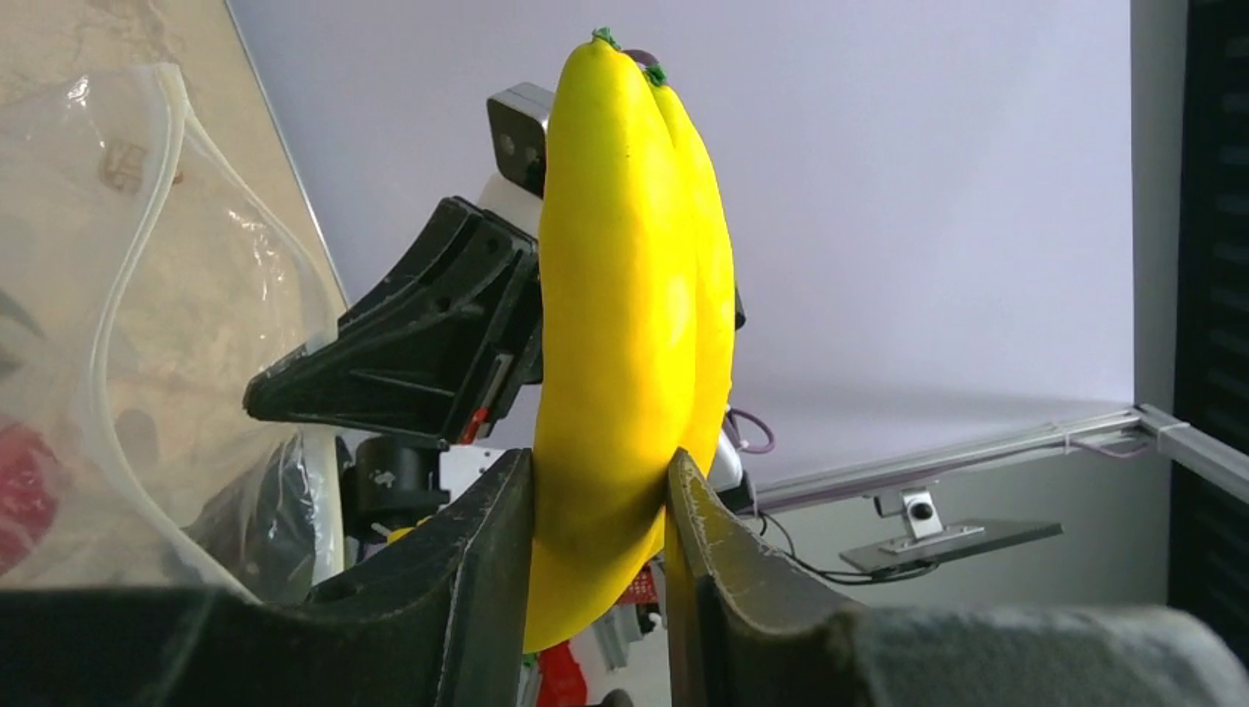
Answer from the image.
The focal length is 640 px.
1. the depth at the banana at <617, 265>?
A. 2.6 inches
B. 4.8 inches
B.
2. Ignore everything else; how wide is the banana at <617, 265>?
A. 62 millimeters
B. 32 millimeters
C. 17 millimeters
B.
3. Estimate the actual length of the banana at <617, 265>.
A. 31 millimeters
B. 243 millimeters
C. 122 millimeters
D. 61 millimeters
C.
